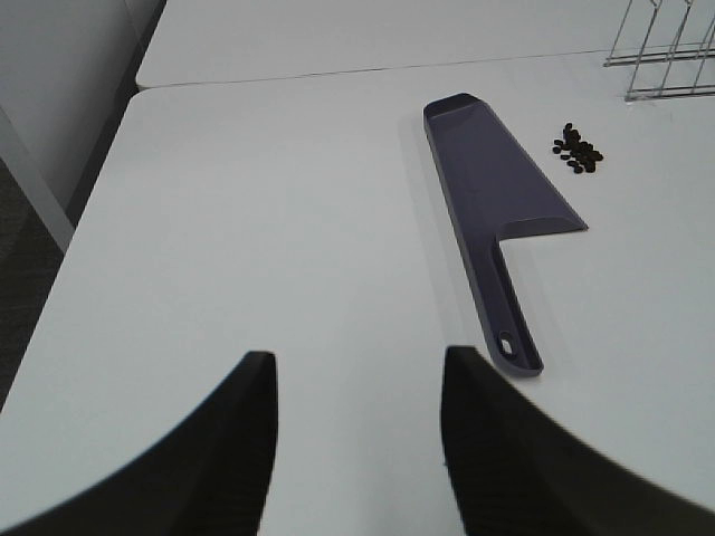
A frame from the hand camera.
### How much distance separates the camera from the point at column 423, row 84?
1: 285 mm
2: 964 mm
3: 428 mm
4: 642 mm
4

### Measure how far the dustpan seen at column 492, row 179 and the point at column 594, row 346 are from each other.
1: 49 mm
2: 378 mm
3: 97 mm
4: 192 mm
4

### Next: the point at column 594, row 346 or the dustpan seen at column 492, row 179, which is closer to the camera?
1: the point at column 594, row 346
2: the dustpan seen at column 492, row 179
1

### Quick sanity check: the point at column 680, row 170 more than 300 mm out from the camera?
1: Yes
2: No
1

### Can you measure the point at column 569, row 22 to the point at column 423, row 84?
1: 659 mm
2: 239 mm
3: 397 mm
2

### the camera and the point at column 569, row 22 less than 420 mm apart?
1: Yes
2: No
2

### What's the 3D distance the point at column 680, row 170 to the point at column 560, row 331?
1: 115 mm
2: 323 mm
3: 163 mm
4: 229 mm
4

### Find the distance between the point at column 644, row 240 and the camera.
1: 849 mm
2: 463 mm
3: 1557 mm
4: 2855 mm
2

